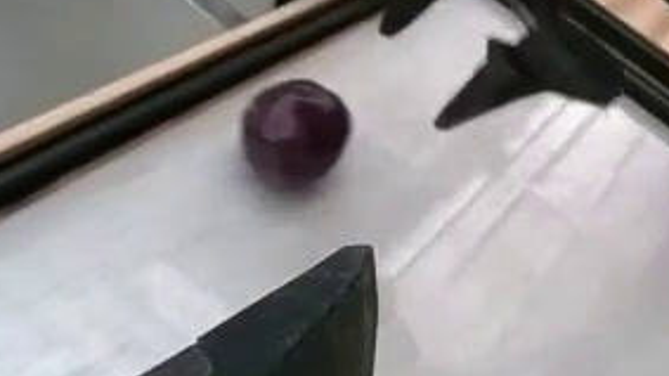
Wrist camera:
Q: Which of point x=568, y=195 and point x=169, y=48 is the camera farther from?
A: Point x=169, y=48.
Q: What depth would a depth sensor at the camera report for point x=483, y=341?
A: 0.460 metres.
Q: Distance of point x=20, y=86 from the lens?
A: 1.637 metres.
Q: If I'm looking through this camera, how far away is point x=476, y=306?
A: 0.475 metres.
